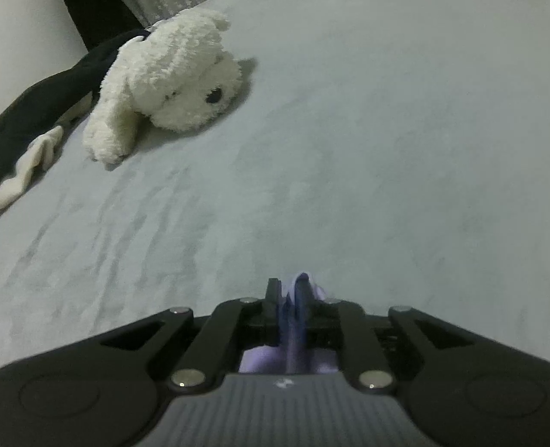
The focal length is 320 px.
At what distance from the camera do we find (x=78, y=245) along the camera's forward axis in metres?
0.294

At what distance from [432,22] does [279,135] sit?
25.5 centimetres

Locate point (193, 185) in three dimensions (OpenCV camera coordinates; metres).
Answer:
(-0.071, -0.032, 0.271)

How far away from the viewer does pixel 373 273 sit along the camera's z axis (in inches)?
6.44

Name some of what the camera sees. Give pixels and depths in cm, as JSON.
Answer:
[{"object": "white plush dog", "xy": [164, 87], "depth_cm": 30.0}]

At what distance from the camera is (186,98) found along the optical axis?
0.315 meters

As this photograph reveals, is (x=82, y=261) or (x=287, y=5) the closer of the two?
(x=82, y=261)

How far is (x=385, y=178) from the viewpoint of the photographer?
0.645ft

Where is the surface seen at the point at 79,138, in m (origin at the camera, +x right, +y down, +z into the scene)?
(-0.394, -0.166, 0.540)

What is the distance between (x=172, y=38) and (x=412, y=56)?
247mm

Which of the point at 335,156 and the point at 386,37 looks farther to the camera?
the point at 386,37

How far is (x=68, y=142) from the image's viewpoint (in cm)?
56.4

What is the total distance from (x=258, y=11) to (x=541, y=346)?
0.723 m

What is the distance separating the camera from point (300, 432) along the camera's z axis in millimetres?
45

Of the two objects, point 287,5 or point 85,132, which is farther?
point 287,5

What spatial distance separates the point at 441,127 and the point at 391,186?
67 millimetres

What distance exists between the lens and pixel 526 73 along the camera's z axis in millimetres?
196

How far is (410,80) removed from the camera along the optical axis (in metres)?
0.247
